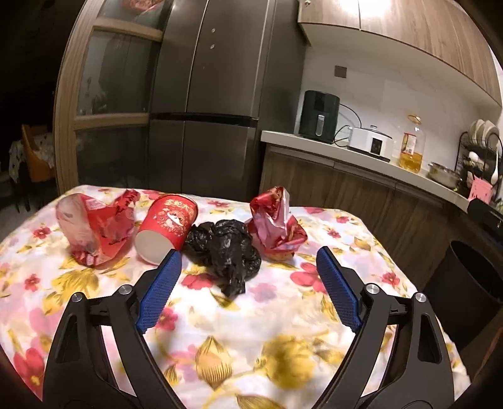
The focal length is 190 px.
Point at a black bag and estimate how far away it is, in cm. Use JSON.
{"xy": [225, 251], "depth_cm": 18.6}
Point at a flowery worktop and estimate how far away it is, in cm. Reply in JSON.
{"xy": [251, 330], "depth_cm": 14.5}
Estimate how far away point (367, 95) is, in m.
0.961
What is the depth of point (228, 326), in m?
0.145
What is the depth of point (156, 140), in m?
0.989
